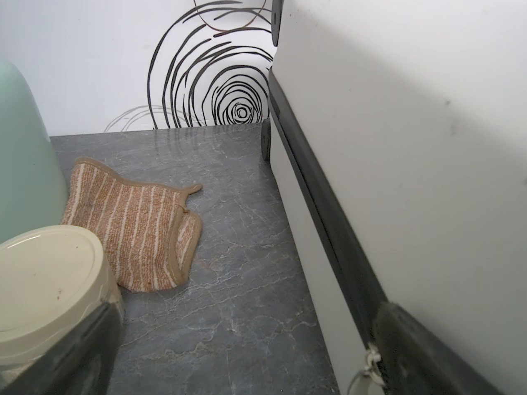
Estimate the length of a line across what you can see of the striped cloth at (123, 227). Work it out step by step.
True size: about 12.5 cm
Opposite edges: (64, 214), (197, 244)
Size in pixels = sqrt((197 - 64)^2 + (244 - 214)^2) = 136 px
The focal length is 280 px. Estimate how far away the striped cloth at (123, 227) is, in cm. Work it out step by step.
Distance from the camera = focal length * true size / size in pixels = 280 * 12.5 / 136 = 25.7 cm
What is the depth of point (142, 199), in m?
0.31
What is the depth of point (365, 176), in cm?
12.5
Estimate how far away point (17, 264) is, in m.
0.18
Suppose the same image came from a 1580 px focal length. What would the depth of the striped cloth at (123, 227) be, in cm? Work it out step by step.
Distance from the camera = focal length * true size / size in pixels = 1580 * 12.5 / 136 = 145.2 cm
